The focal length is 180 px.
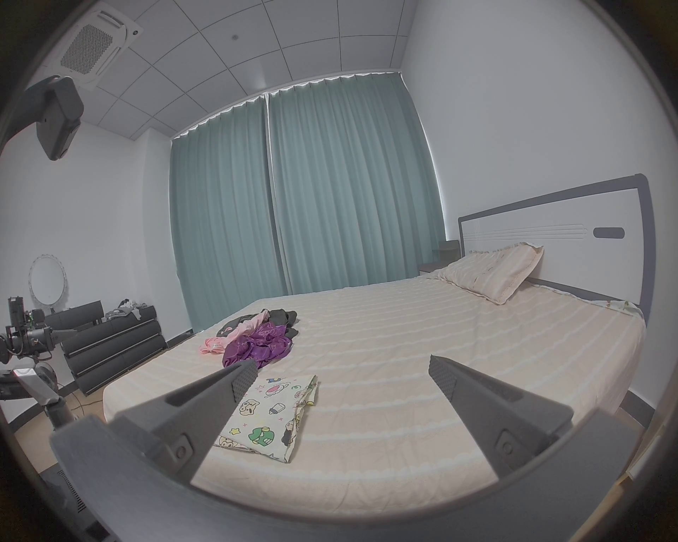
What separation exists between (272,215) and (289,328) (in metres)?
1.432

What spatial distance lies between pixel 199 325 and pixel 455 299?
2.767 meters

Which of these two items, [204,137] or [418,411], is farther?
[204,137]

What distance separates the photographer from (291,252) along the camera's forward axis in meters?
1.848

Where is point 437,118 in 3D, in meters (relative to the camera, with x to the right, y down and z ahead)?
(0.927, -1.436, 1.273)

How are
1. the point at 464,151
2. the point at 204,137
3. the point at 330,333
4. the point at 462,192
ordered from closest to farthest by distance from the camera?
1. the point at 330,333
2. the point at 464,151
3. the point at 462,192
4. the point at 204,137

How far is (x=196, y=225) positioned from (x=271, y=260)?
1148 millimetres

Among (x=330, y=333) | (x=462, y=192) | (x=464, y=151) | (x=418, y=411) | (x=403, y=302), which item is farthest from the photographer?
(x=462, y=192)

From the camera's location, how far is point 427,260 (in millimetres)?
1815

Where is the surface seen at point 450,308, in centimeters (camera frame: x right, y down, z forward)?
(48.8, 16.5, 72.0)

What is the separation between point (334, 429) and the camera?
277 mm

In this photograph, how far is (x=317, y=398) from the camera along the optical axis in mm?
375

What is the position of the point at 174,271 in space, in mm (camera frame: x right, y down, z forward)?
(-2143, 3, 1887)

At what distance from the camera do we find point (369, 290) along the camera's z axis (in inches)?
54.44

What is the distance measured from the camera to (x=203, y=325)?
2018mm

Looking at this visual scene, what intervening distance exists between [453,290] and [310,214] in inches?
56.79

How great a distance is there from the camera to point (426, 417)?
0.840 feet

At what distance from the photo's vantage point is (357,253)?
1.823 meters

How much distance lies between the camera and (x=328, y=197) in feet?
5.802

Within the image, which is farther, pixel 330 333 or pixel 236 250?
pixel 236 250

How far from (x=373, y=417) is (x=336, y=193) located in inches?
71.42

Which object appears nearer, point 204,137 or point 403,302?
point 403,302

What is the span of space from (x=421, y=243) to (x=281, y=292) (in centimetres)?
156.2
